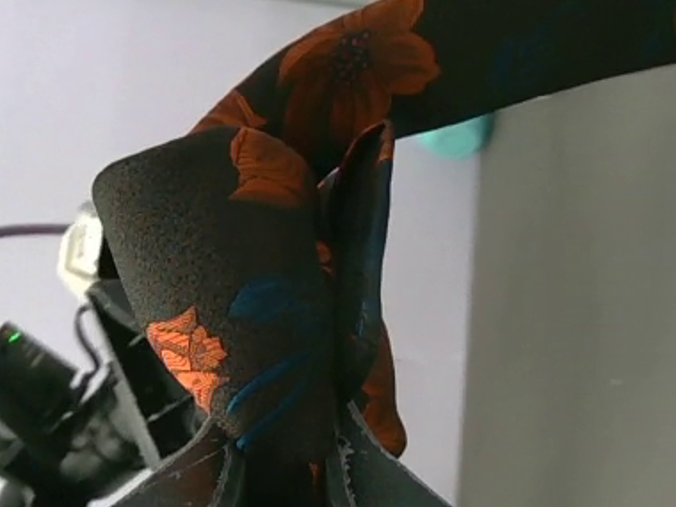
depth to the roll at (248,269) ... 112 mm
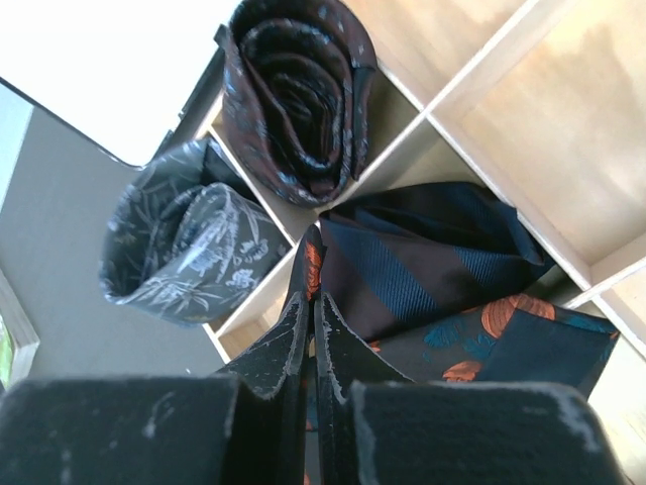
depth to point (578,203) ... 201 mm
